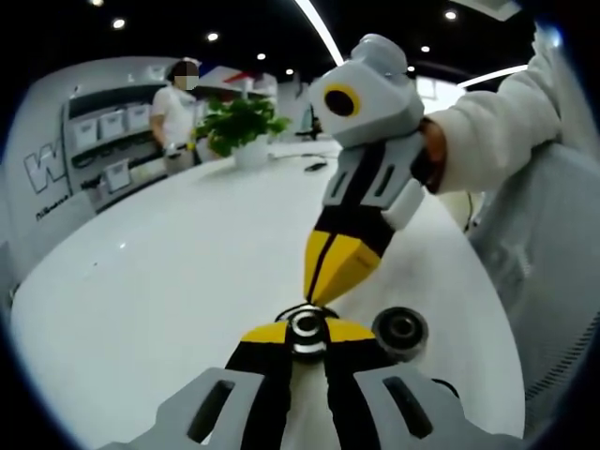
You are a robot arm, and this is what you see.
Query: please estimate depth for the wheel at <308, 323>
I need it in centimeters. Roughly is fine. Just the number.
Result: 12
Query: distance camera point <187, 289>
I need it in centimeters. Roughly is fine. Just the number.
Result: 18
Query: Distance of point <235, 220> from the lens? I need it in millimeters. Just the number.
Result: 318
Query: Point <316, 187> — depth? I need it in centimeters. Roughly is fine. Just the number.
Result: 44
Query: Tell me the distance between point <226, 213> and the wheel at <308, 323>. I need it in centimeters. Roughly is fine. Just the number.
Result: 28
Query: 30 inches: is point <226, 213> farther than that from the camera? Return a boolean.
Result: False
